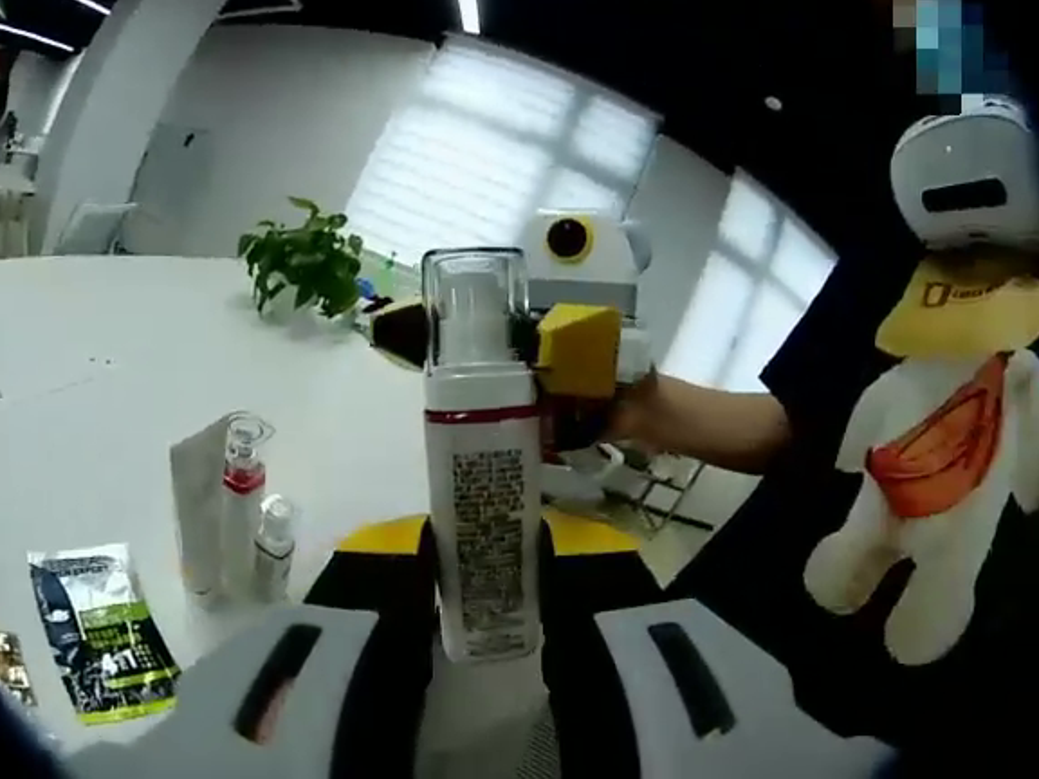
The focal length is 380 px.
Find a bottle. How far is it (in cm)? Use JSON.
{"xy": [484, 453], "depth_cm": 9.3}
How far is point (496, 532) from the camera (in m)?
0.094
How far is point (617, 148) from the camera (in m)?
2.268
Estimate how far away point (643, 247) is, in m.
0.215
